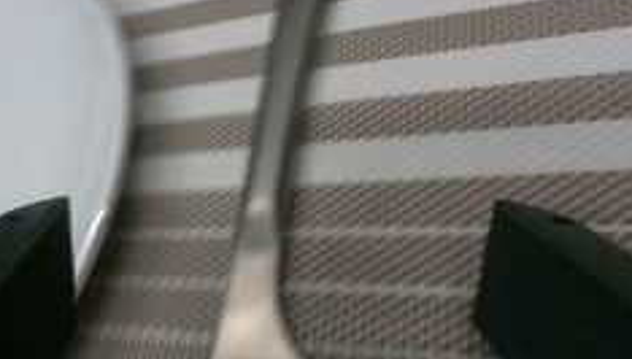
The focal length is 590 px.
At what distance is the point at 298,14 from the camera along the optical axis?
0.529 ft

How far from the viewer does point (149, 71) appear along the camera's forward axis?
6.87 inches

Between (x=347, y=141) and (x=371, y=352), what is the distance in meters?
0.050

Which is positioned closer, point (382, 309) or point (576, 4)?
point (382, 309)

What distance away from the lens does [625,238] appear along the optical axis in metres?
0.114

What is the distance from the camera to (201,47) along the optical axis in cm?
17.3

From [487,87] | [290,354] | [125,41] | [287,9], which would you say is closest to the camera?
[290,354]

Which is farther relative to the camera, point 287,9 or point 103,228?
point 287,9

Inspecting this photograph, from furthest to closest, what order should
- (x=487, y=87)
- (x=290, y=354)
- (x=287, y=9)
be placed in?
(x=287, y=9), (x=487, y=87), (x=290, y=354)

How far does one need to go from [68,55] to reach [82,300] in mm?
78

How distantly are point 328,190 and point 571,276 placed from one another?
0.065 meters

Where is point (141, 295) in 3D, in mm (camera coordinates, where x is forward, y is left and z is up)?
(135, 42, -28)

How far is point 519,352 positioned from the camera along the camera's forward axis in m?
0.087

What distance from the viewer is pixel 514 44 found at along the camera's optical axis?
142 millimetres

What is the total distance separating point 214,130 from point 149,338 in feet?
0.186

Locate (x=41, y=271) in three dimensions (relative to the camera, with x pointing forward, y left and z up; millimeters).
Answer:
(79, 40, -13)

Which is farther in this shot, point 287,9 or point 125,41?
point 125,41

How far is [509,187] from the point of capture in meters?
0.125

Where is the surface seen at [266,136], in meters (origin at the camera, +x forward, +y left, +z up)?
(0.143, 0.013, 0.010)

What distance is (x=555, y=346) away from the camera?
3.15 inches

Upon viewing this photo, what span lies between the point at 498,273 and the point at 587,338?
0.019 metres

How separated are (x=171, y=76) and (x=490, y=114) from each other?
0.088 metres

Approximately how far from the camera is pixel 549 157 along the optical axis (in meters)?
0.126
